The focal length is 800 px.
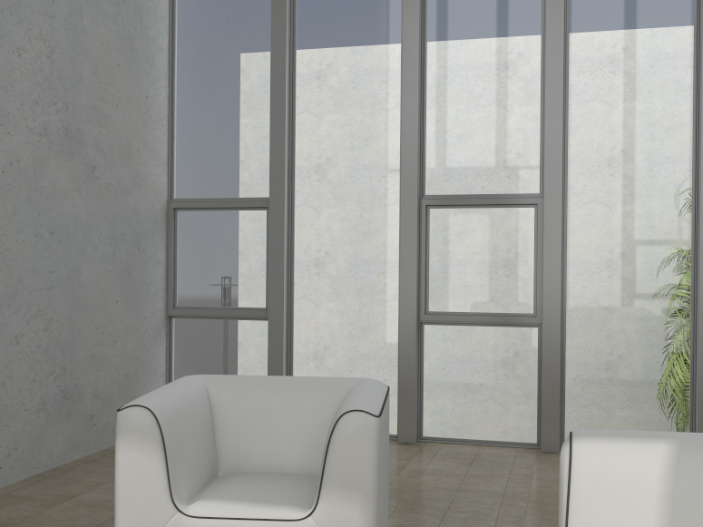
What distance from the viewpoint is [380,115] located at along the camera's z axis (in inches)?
213

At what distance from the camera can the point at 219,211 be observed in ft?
18.8

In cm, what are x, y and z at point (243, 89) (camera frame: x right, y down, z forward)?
(-76, -122, 568)

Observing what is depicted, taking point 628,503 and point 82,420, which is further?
point 82,420

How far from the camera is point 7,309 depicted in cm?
416

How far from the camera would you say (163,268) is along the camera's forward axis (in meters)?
5.73

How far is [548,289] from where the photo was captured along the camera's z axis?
500 centimetres

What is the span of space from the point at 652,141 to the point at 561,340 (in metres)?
1.36

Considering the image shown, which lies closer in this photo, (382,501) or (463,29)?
(382,501)

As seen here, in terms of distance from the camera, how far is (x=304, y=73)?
5.56 metres

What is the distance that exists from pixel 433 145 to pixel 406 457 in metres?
2.02

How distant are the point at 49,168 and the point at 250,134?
157 centimetres

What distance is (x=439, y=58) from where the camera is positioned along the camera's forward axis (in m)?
5.32

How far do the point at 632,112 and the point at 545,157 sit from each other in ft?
1.99

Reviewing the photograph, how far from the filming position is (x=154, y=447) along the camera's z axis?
2452 millimetres

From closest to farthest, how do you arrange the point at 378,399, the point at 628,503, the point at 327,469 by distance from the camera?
the point at 628,503, the point at 327,469, the point at 378,399

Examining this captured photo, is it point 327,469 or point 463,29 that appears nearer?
point 327,469

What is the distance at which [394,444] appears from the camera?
5.21 metres

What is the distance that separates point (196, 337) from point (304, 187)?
1327 millimetres

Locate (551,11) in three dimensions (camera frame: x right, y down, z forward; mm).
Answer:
(1244, -1571, 5016)

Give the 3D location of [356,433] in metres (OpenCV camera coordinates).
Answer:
(0.01, 0.51, 2.39)

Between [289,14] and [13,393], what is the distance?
3036 mm

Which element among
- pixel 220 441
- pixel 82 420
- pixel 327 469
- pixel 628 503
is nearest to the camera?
pixel 628 503
